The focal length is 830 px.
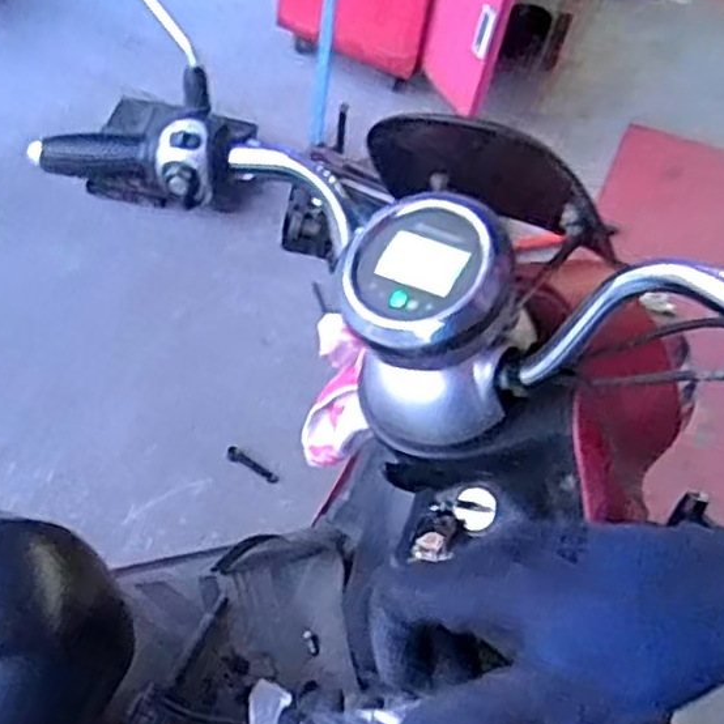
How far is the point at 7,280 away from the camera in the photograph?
158.8cm

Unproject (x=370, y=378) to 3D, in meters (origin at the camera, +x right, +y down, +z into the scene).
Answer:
(0.004, 0.015, 0.644)

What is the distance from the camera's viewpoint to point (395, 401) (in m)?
0.635

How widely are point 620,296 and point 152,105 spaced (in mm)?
1548

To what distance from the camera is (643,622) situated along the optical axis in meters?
0.269

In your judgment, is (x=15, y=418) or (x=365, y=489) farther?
(x=15, y=418)

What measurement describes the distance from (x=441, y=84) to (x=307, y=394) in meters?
0.796

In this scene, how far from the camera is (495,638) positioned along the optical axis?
291 mm

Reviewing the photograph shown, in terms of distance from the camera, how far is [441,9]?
72.85 inches

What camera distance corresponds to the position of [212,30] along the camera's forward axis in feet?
6.914

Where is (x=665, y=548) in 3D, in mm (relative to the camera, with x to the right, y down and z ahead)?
(102, 65, 292)

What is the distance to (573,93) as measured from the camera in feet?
7.131

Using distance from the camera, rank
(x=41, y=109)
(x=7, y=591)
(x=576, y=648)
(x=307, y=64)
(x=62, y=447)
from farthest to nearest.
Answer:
(x=307, y=64) → (x=41, y=109) → (x=62, y=447) → (x=7, y=591) → (x=576, y=648)

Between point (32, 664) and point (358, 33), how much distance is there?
1.708m

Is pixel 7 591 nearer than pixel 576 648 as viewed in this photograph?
No

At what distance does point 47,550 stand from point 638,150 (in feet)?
5.888

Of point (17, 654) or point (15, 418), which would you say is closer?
point (17, 654)

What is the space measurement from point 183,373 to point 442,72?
89.3 cm

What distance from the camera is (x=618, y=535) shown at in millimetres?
300

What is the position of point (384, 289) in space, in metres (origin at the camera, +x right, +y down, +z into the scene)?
(0.012, -0.044, 0.551)

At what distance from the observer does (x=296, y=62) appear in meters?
2.100

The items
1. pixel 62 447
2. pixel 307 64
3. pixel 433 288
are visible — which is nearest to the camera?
pixel 433 288

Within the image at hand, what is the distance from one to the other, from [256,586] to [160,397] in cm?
55.4
